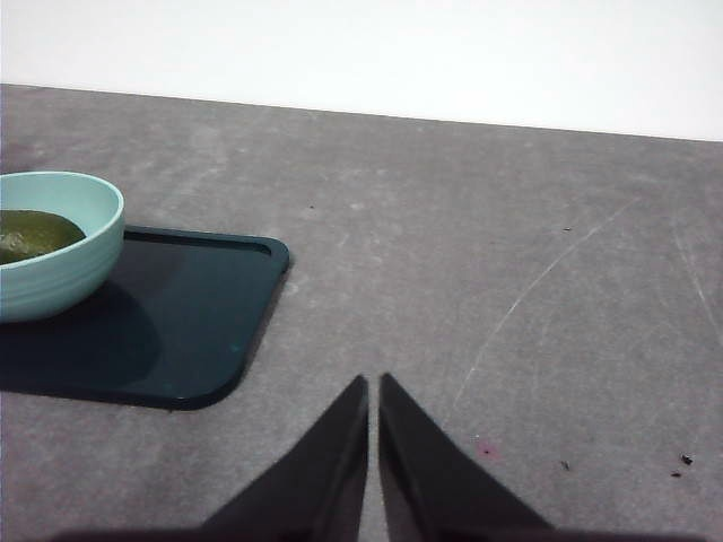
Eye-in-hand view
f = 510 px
Prompt: So which is further, pixel (523, 209) or pixel (642, 90)?
a: pixel (642, 90) b: pixel (523, 209)
Response: a

Prompt: Give me the depth of pixel (221, 105).
a: 284.4 centimeters b: 66.9 centimeters c: 175.6 centimeters d: 108.4 centimeters
Response: b

Prompt: Please determine whether pixel (389, 346) is closer to the camera than pixel (83, 121).
a: Yes b: No
Response: a

Prompt: how about pixel (243, 338), is it farther than 21 centimeters from the camera
a: Yes b: No
Response: a

Prompt: Calculate the distance from pixel (243, 338) to pixel (221, 105).
a: 47.0 centimeters b: 10.6 centimeters c: 5.0 centimeters d: 22.3 centimeters
Response: a

Prompt: Quick one: depth of pixel (379, 334)?
a: 8.0 centimeters b: 15.8 centimeters c: 61.3 centimeters d: 31.1 centimeters
Response: d

Prompt: Judging from the image, how far is pixel (523, 209) from pixel (642, 90)?
a: 8.1 centimeters b: 30.0 centimeters c: 15.6 centimeters d: 4.2 centimeters
Response: b

